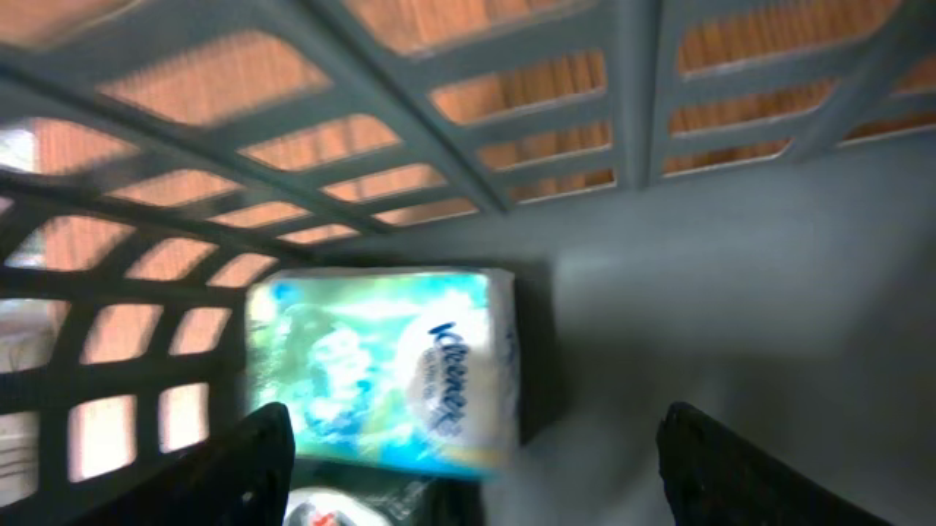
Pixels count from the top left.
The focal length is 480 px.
How far sideways must you move the gripper to be aligned with the teal packet @ (382, 349)?
Options: left by 2.2cm | right by 2.2cm
Answer: left by 2.2cm
From the tips of the fingers, how far forward along the approach axis is the teal packet @ (382, 349)?
Answer: 3.2cm
